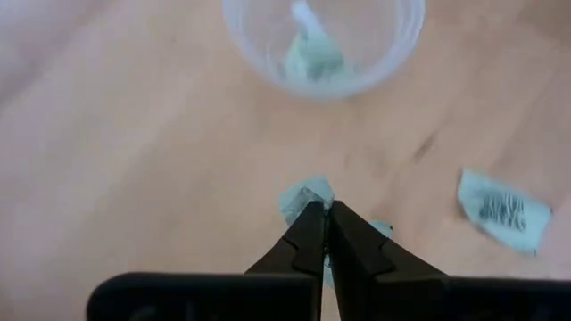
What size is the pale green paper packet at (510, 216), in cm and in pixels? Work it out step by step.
True size ~ 6.6 cm
Edges: (457, 190), (543, 233)
Size in the image = sqrt((543 - 457)**2 + (233 - 190)**2) = 96 px
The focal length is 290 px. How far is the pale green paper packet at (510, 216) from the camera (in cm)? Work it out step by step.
Depth = focal length * true size / size in the image = 290 * 6.6 / 96 = 19.9 cm
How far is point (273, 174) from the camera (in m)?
0.195
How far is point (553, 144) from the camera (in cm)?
20.8
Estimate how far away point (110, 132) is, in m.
0.195
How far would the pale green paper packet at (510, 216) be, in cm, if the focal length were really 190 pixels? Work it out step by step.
Depth = focal length * true size / size in the image = 190 * 6.6 / 96 = 13.1 cm
